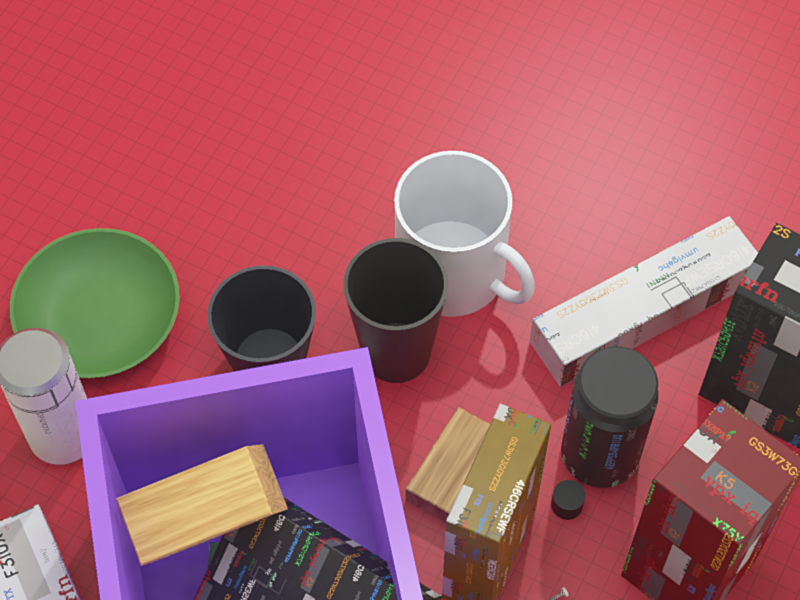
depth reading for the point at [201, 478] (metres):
1.13
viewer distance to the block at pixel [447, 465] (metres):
1.29
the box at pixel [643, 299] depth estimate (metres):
1.33
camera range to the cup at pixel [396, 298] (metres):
1.34
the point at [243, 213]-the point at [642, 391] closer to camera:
point at [642, 391]
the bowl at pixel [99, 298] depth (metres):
1.38
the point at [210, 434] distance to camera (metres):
1.21
